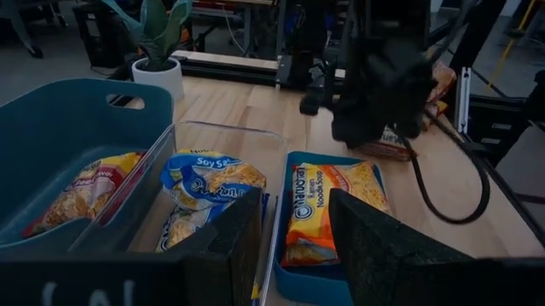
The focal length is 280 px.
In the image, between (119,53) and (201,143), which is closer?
(201,143)

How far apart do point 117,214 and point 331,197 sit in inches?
9.70

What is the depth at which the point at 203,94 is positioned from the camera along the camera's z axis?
2.145 feet

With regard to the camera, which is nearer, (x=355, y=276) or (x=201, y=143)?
(x=355, y=276)

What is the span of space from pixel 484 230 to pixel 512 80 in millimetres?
3766

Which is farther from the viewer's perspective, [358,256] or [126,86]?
[126,86]

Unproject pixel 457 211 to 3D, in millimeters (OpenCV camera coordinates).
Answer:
(284, 86, 423)

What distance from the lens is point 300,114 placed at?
2.033 ft

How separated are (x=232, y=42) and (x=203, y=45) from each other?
393mm

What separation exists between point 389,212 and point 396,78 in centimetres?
13.8

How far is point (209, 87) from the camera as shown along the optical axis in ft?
2.25

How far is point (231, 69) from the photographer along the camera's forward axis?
757 millimetres

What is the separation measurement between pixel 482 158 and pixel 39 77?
327.1 centimetres

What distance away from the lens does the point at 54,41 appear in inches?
127.28

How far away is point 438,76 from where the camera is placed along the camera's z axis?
599mm

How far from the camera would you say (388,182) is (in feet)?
1.52

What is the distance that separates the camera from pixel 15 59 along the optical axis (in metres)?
2.74

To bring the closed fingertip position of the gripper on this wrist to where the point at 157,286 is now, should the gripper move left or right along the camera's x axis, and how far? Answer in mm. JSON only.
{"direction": "left", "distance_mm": 25}

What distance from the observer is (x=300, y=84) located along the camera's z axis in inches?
27.71

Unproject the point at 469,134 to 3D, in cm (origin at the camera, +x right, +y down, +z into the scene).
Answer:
(52.5, -5.7, 73.5)

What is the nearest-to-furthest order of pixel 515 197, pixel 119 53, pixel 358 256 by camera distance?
pixel 358 256 < pixel 515 197 < pixel 119 53

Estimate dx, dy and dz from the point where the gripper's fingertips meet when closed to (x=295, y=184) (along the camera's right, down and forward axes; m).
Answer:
(0.017, 0.016, 0.239)

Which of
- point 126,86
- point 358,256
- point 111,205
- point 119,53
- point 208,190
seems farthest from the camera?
point 119,53

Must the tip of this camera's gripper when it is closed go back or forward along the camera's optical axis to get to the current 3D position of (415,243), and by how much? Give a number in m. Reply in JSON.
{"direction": "back", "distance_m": 0.046}

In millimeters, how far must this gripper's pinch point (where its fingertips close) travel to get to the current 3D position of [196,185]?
194

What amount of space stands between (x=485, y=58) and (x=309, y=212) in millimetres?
4423

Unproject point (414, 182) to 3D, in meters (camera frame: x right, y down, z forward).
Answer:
(0.240, 0.045, 0.471)
